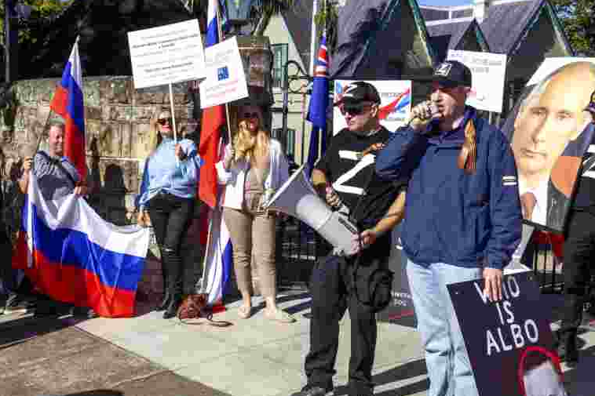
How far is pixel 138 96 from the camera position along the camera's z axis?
887 cm

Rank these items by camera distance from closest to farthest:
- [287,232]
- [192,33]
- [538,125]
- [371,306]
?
[371,306]
[538,125]
[192,33]
[287,232]

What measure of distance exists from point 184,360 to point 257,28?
37.1 meters

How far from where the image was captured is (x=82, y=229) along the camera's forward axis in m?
8.45

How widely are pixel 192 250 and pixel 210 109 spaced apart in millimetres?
1383

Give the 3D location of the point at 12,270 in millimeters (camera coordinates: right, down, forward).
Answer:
(-2700, 684, 8649)

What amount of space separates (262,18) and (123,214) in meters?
33.6

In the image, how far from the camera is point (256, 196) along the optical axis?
796 centimetres

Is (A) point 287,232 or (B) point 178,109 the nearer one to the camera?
(B) point 178,109

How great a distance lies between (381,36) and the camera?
3561cm

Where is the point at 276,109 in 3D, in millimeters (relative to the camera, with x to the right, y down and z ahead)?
(-274, -1168, 12057)

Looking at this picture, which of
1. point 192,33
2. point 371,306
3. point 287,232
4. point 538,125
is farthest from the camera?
point 287,232

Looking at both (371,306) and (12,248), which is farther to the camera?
(12,248)

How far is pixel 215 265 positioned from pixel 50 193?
1.67 meters

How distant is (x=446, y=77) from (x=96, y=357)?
384 centimetres

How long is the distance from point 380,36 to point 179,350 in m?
29.7

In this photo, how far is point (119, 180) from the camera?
8.99 metres

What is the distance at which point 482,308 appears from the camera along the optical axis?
430cm

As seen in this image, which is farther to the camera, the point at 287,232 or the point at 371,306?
the point at 287,232

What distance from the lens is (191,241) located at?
8725 mm

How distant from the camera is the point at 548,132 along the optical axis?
684cm

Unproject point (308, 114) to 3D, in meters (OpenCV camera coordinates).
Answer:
(0.11, -0.81, 8.80)

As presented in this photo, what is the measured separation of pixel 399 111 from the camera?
8399 mm
